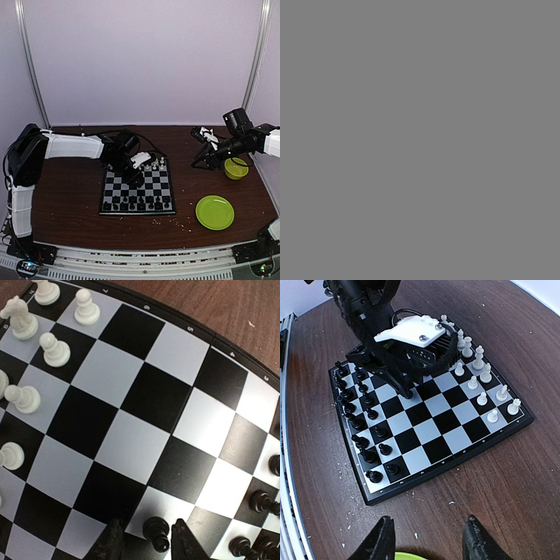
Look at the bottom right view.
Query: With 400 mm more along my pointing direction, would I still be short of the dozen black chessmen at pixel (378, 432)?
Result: No
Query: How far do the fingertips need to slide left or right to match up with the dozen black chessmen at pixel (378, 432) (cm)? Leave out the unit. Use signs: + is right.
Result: -7
